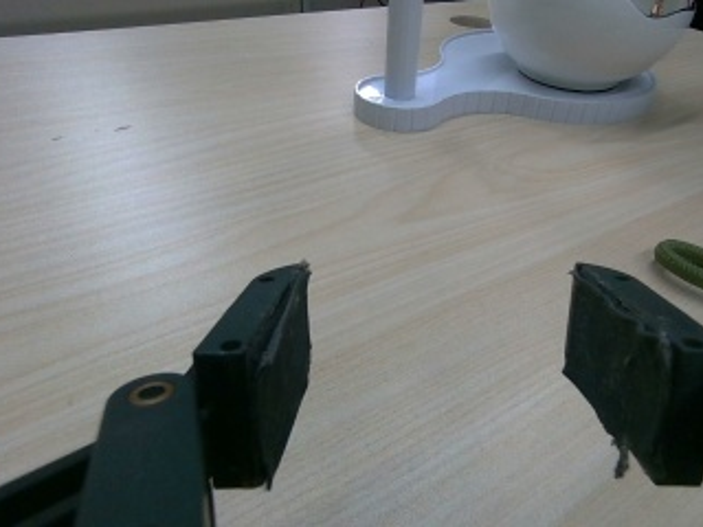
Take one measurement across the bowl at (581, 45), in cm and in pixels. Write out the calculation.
Actual size ≈ 10.7 cm
Opposite edges: (504, 46), (673, 46)
Apparent size = 673 - 504 = 169 px
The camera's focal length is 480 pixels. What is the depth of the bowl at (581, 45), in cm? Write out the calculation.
Depth = focal length · actual size / apparent size = 480 · 10.7 / 169 = 30.4 cm
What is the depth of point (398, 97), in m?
0.292
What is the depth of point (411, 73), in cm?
28.6
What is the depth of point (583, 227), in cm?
22.4
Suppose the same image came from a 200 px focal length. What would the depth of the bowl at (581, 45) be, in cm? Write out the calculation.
Depth = focal length · actual size / apparent size = 200 · 10.7 / 169 = 12.7 cm
